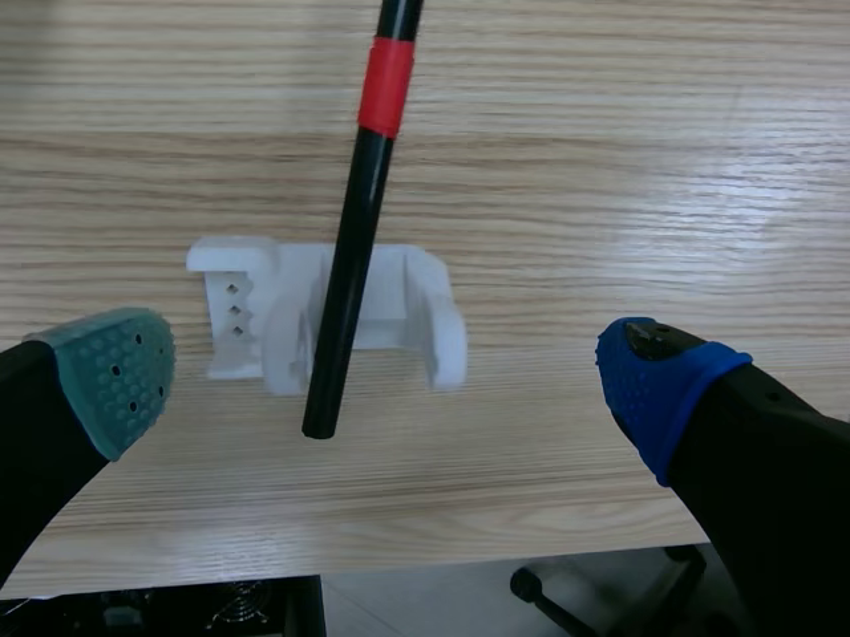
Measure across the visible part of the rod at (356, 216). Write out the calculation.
True size ≈ 1.1 cm
Opposite edges: (342, 214), (377, 221)
Size in the image = √((377 − 342)² + (221 − 214)²) = 36 px
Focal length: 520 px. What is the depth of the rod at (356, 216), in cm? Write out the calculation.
Distance from the camera = focal length × true size / size in the image = 520 × 1.1 / 36 = 15.9 cm
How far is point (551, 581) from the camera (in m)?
1.22
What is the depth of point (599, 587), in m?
1.25
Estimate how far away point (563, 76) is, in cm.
17.8
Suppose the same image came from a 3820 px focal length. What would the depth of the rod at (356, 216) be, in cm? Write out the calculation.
Distance from the camera = focal length × true size / size in the image = 3820 × 1.1 / 36 = 116.7 cm
